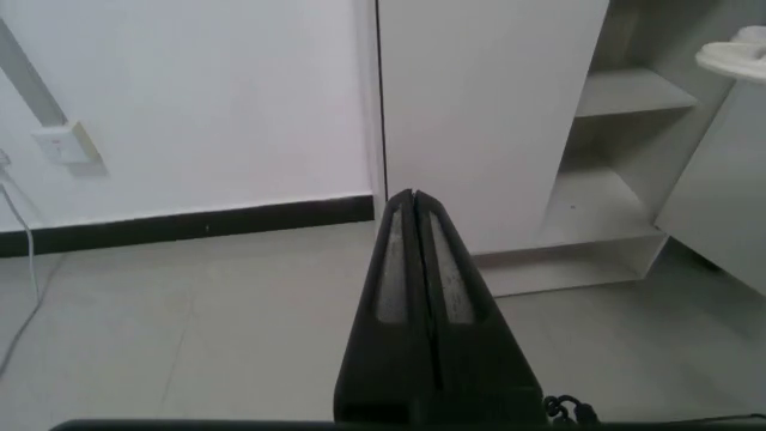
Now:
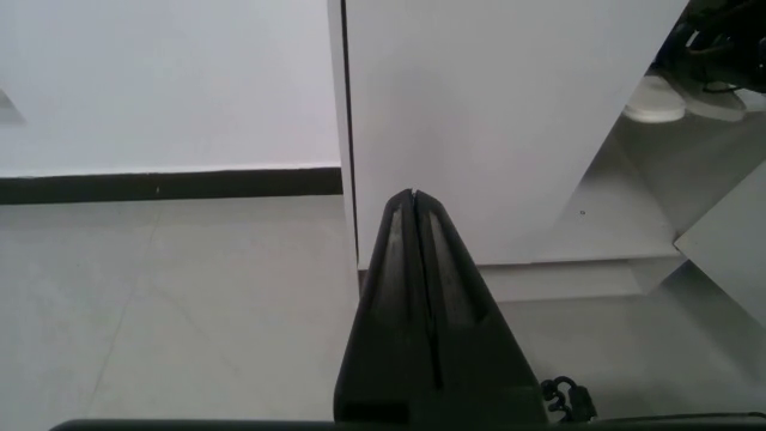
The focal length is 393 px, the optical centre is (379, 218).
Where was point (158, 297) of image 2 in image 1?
[215, 314]
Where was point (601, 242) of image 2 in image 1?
[591, 227]
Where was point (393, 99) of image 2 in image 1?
[414, 108]
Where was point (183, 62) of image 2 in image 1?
[238, 115]
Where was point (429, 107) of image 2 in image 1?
[440, 112]
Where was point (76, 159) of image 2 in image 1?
[142, 205]
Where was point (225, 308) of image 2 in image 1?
[274, 318]
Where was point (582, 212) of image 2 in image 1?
[572, 206]
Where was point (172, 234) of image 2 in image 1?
[222, 262]
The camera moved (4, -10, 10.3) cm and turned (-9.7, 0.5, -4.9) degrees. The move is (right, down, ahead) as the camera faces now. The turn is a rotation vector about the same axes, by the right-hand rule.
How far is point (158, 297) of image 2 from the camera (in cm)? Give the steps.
Same point in image 1: (215, 314)
Lens distortion: small
Corrected for the turn = (215, 314) rotated by (9.7, -0.5, 4.9) degrees = (210, 232)
Parallax in y = 232 - 297 = -65 px
Pixels from centre = 232 - 218 = 14 px
Depth = (focal length * move down - pixels from centre * move ahead) / parallax = (393 * (-10) - 14 * 10.3) / (-65) = (-3930 - 144.2) / (-65) = -4074.2 / (-65) = 62.7 cm
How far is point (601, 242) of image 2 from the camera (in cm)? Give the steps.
Same point in image 1: (591, 227)
Lens distortion: small
Corrected for the turn = (591, 227) rotated by (9.7, -0.5, 4.9) degrees = (589, 178)
Parallax in y = 178 - 242 = -64 px
Pixels from centre = 178 - 218 = -40 px
Depth = (focal length * move down - pixels from centre * move ahead) / parallax = (393 * (-10) - (-40) * 10.3) / (-64) = (-3930 - (-412)) / (-64) = -3518 / (-64) = 55.0 cm
